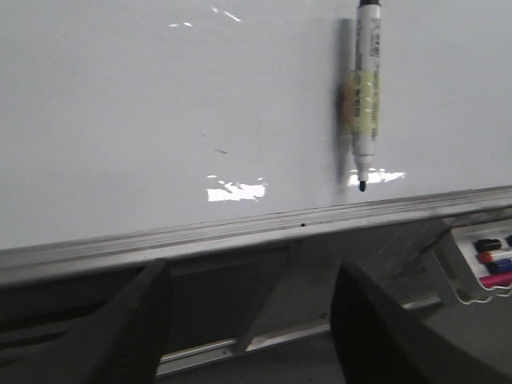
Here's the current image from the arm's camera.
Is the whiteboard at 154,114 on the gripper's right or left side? left
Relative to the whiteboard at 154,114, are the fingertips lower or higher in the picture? lower
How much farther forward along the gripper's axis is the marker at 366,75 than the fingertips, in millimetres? ~183 millimetres
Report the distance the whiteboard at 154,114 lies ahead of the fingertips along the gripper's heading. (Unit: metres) ~0.141 metres
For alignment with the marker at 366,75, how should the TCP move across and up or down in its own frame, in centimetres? 7.9 centimetres right / 4.1 centimetres up
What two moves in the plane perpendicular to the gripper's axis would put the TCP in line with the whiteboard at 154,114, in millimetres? 60 millimetres left / 23 millimetres up
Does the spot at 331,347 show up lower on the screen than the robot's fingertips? yes
